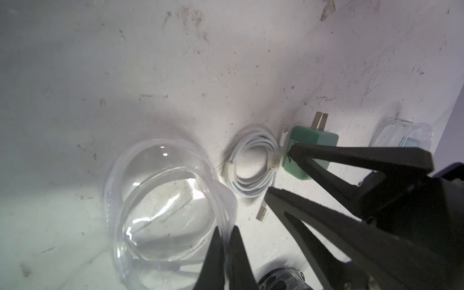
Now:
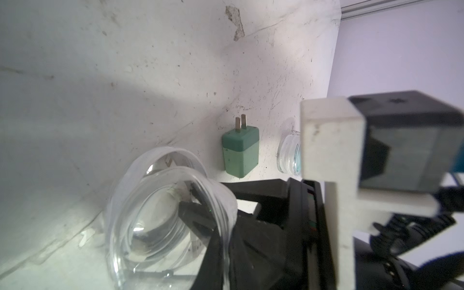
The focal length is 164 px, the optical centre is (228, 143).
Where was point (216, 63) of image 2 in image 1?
[297, 54]
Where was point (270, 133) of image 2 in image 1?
[360, 124]
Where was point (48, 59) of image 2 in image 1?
[164, 83]
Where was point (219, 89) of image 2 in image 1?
[297, 82]
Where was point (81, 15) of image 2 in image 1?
[183, 42]
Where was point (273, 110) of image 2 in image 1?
[368, 95]
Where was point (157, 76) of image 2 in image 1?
[238, 81]
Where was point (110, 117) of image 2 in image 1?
[202, 121]
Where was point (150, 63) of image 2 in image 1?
[232, 70]
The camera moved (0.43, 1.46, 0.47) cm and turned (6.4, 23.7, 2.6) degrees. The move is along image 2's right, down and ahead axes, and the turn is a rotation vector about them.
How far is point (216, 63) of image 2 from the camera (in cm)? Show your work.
Match in image 1: (297, 54)
Lens distortion: small, but non-square pixels can throw off triangulation
Estimated depth ≈ 15.6 cm
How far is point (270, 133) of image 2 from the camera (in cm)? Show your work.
Match in image 1: (360, 124)
Lens distortion: small
With the camera's turn undone = (360, 124) rotated by (-6.4, -23.7, -2.6) degrees = (271, 141)
Parallax in y = 141 - 133 = 8 px, too small to triangulate
Estimated depth ≈ 27.6 cm
